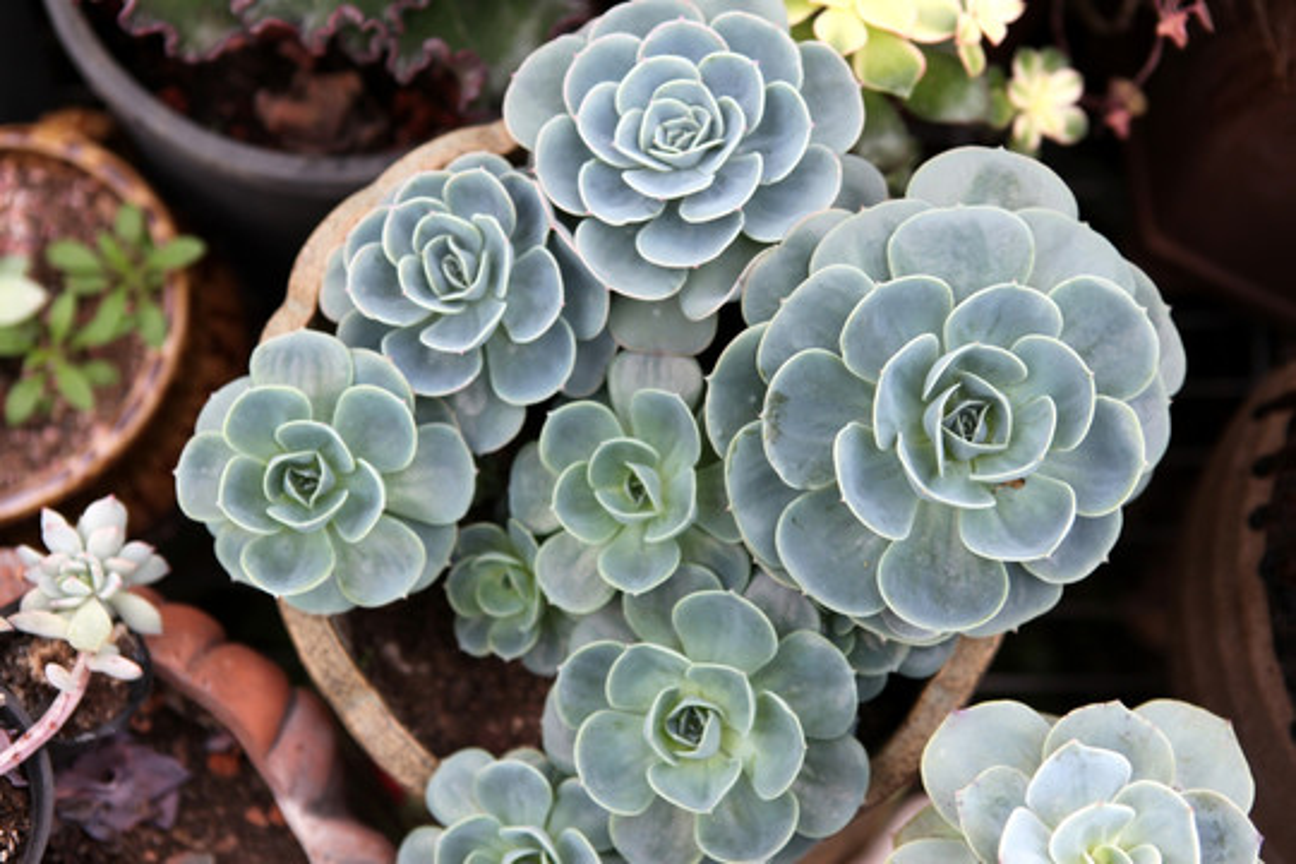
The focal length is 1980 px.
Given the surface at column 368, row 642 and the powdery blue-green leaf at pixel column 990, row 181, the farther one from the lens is the surface at column 368, row 642.
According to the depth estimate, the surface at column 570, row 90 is 57.4 cm from the camera.
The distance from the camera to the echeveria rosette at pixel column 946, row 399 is 52.2 cm.
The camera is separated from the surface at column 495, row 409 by 60.2 cm.
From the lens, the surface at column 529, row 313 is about 58.4 cm away.
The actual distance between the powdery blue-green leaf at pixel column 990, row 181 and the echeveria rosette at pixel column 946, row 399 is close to 7.7 cm.
